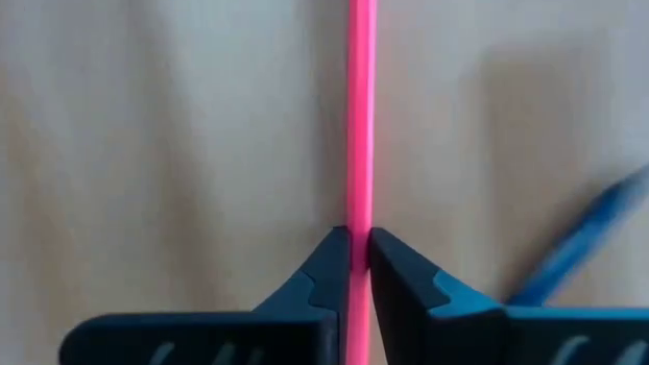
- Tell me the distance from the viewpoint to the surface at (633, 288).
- 4.4 inches.
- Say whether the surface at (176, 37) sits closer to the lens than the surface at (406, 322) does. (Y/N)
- N.
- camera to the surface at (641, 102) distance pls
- 4.0 inches.
